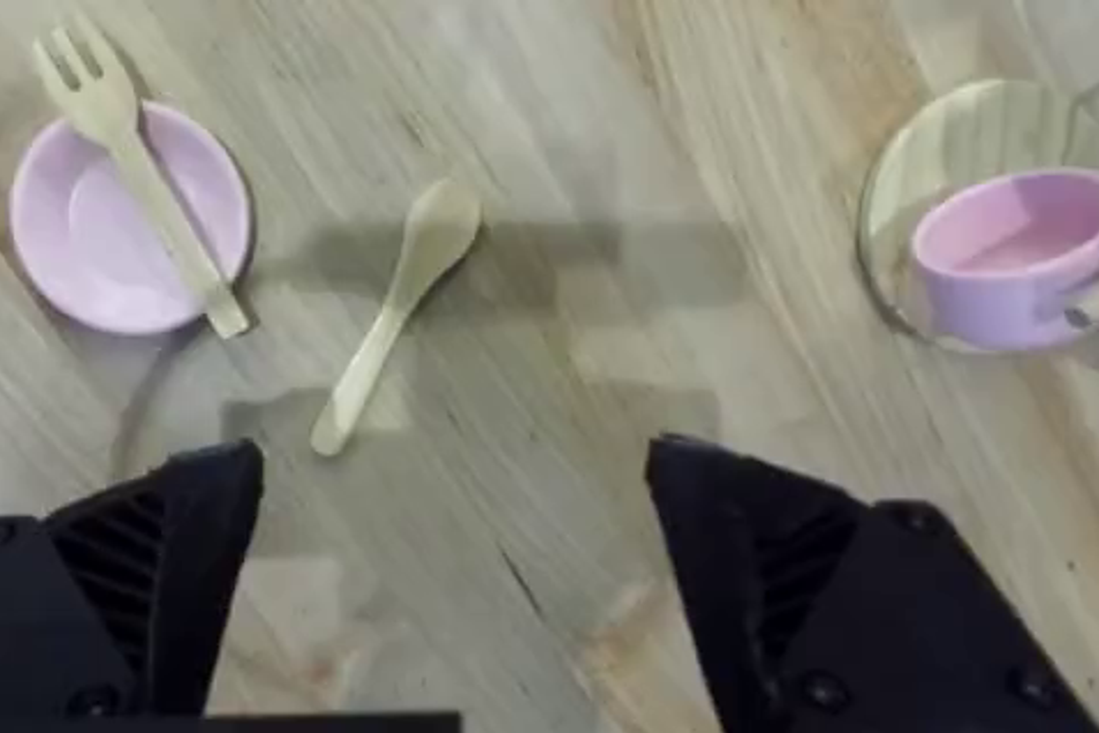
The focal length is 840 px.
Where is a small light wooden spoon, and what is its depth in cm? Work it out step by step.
Pixel: (445, 217)
Opposite edges: (327, 454), (461, 186)
Span in pixels = √((461 - 327)² + (454 - 186)²) = 300 px
Actual span ≈ 10.9 cm
Distance from the camera = focal length × actual span / span in pixels = 840 × 10.9 / 300 = 30.5 cm
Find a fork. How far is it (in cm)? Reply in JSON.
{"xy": [81, 70], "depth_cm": 27.4}
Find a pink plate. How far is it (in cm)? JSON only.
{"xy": [97, 261], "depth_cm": 29.4}
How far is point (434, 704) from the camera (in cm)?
33.4
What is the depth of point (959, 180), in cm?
31.1
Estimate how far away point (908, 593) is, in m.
0.136
